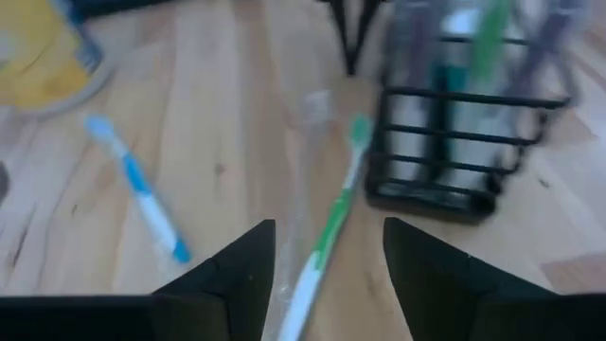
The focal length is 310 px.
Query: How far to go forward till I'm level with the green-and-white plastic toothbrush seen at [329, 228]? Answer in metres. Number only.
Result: 0.081
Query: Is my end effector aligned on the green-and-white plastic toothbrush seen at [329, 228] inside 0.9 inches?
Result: Nope
